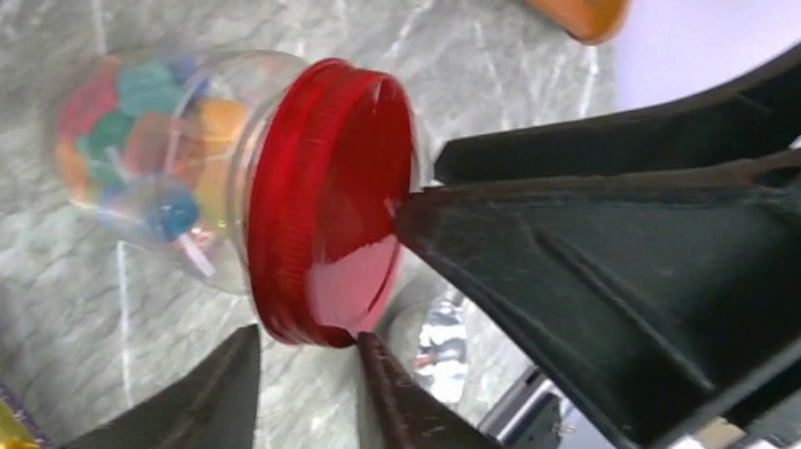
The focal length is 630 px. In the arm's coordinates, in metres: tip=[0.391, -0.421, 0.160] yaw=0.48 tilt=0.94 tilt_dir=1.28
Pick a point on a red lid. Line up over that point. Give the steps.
Red lid: at (331, 182)
Going straight down, the gripper lands at: (74, 242)
Offset right in the image: about -0.007 m (as if seen from straight overhead; perspective puts the point's pixel right of the landing spot)
Offset up in the image: about 0.040 m
Image right, in the arm's axes = (cos(yaw), sin(yaw)) = (cos(0.48), sin(0.48)) = (0.887, 0.462)
Image up, in the arm's axes = (-sin(yaw), cos(yaw)) = (-0.462, 0.887)
Move = offset right * image right + offset up * image up = -0.007 * (0.887, 0.462) + 0.040 * (-0.462, 0.887) = (-0.025, 0.032) m
Goal = tip + move = (0.391, -0.421) + (-0.025, 0.032) = (0.366, -0.389) m
Length of the move = sqrt((-0.025)^2 + 0.032^2) = 0.041 m
Lined up before moving (within 0.02 m)? 0.041 >= 0.02, so no
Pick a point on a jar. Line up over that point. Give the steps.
Jar: at (257, 167)
Going straight down, the gripper lands at: (74, 242)
Offset right in the image: about -0.019 m (as if seen from straight overhead; perspective puts the point's pixel right of the landing spot)
Offset up in the image: about 0.042 m
Image right, in the arm's axes = (cos(yaw), sin(yaw)) = (cos(0.48), sin(0.48)) = (0.887, 0.462)
Image up, in the arm's axes = (-sin(yaw), cos(yaw)) = (-0.462, 0.887)
Move = offset right * image right + offset up * image up = -0.019 * (0.887, 0.462) + 0.042 * (-0.462, 0.887) = (-0.036, 0.028) m
Goal = tip + move = (0.391, -0.421) + (-0.036, 0.028) = (0.355, -0.393) m
Length of the move = sqrt((-0.036)^2 + 0.028^2) = 0.046 m
Lined up before moving (within 0.02 m)? 0.046 >= 0.02, so no
